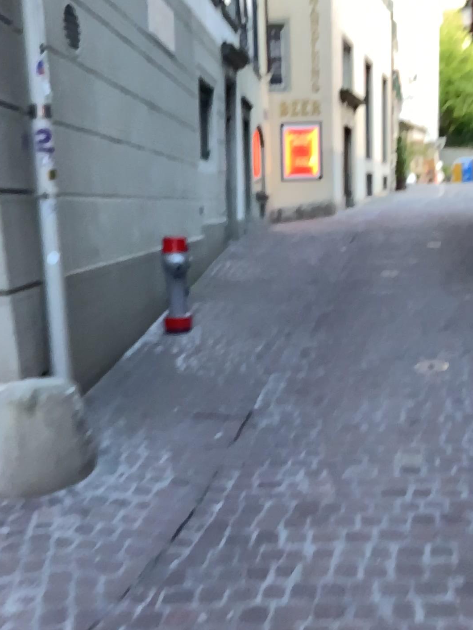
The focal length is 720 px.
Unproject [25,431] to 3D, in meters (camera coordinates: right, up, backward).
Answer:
(-0.91, -0.50, -3.14)

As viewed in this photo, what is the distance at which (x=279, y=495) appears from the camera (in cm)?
302

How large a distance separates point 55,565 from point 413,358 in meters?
2.68

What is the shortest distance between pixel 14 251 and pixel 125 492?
1210 mm

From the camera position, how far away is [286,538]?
8.74 feet

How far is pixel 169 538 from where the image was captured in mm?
2768

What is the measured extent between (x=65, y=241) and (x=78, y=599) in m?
2.01

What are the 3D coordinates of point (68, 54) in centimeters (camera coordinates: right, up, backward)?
(-100, 155, -422)

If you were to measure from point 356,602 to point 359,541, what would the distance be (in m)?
0.36

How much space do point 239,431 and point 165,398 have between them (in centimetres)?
69

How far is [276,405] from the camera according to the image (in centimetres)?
400

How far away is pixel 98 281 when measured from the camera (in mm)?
4578

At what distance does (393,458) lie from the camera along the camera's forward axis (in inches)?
128

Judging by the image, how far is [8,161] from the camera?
335 centimetres

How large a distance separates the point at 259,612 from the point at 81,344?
2416 millimetres

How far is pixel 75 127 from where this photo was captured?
4.28m

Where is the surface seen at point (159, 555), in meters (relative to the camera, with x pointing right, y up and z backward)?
(-0.28, -0.88, -2.67)

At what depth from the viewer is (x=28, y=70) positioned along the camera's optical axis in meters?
3.41
